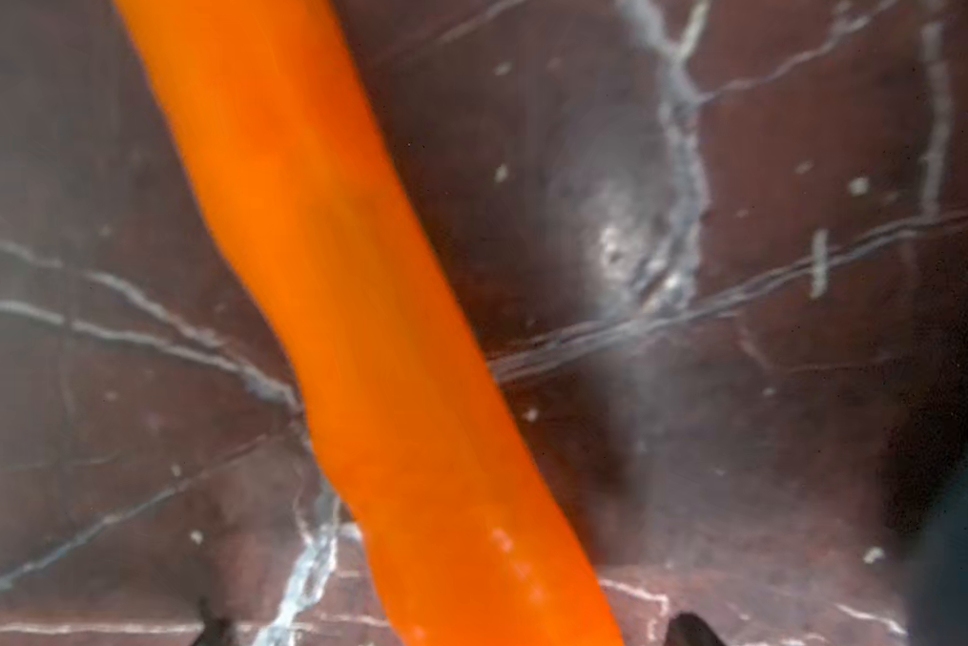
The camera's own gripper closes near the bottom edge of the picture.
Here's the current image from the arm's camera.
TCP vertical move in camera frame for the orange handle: Up.
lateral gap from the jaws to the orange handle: 0.4 cm to the right.
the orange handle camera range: 7.6 cm.
